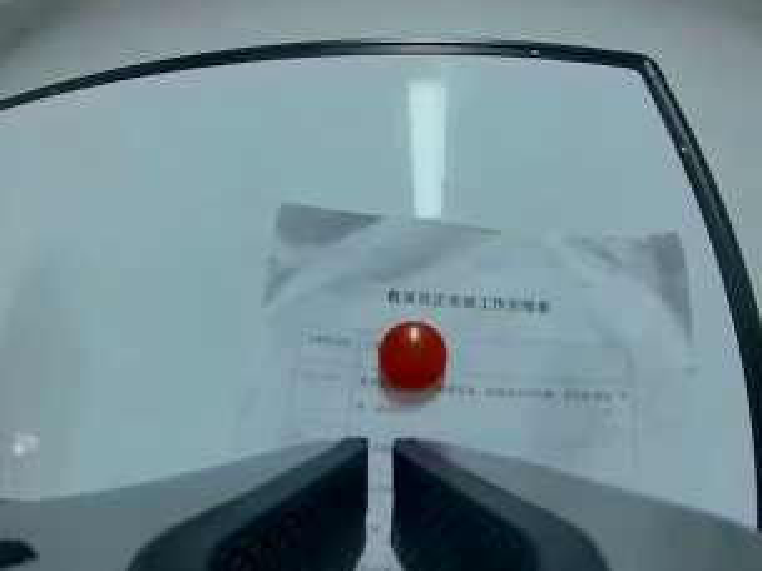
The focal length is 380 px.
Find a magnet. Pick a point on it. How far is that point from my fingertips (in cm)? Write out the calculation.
Where the fingertips would meet: pixel (345, 439), depth ≈ 10.7 cm
Magnet: pixel (412, 356), depth ≈ 15.1 cm
Forward = object depth − fingertip depth = 15.1 − 10.7 = 4.4 cm
Right of the fingertips ≈ 2.5 cm
Down from the fingertips ≈ -1.4 cm
Straight-line distance = √(forward² + right² + down²) = √(4.4² + 2.5² + (-1.4)²) = 5.3 cm
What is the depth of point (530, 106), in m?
0.223
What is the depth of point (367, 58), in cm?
25.8
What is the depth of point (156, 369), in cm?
16.6
